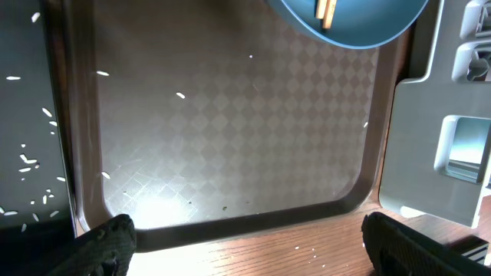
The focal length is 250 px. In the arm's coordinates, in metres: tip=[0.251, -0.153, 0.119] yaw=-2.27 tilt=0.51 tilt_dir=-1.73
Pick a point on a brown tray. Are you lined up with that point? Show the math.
Brown tray: pixel (241, 159)
Going straight down, the gripper lands at: (181, 151)
Offset right in the image ≈ 0.053 m
Offset up in the image ≈ -0.014 m
Image right, in the arm's axes = (cos(yaw), sin(yaw)) = (cos(-2.27), sin(-2.27)) = (-0.644, -0.765)
Image up, in the arm's axes = (-sin(yaw), cos(yaw)) = (0.765, -0.644)
Move = offset right * image right + offset up * image up = 0.053 * (-0.644, -0.765) + (-0.014) * (0.765, -0.644) = (-0.045, -0.032) m
Target = tip + move = (0.251, -0.153) + (-0.045, -0.032) = (0.206, -0.185) m
Length of the move = sqrt((-0.045)^2 + (-0.032)^2) = 0.055 m
Lined up (within 0.02 m)? 0.055 >= 0.02, so no
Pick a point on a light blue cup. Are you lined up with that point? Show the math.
Light blue cup: pixel (370, 21)
Going straight down, the gripper lands at: (181, 151)
Offset right in the image ≈ 0.174 m
Offset up in the image ≈ 0.113 m
Image right, in the arm's axes = (cos(yaw), sin(yaw)) = (cos(-2.27), sin(-2.27)) = (-0.644, -0.765)
Image up, in the arm's axes = (-sin(yaw), cos(yaw)) = (0.765, -0.644)
Move = offset right * image right + offset up * image up = 0.174 * (-0.644, -0.765) + 0.113 * (0.765, -0.644) = (-0.026, -0.206) m
Target = tip + move = (0.251, -0.153) + (-0.026, -0.206) = (0.225, -0.359) m
Length of the move = sqrt((-0.026)^2 + (-0.206)^2) = 0.208 m
Lined up (within 0.02 m)? 0.208 >= 0.02, so no
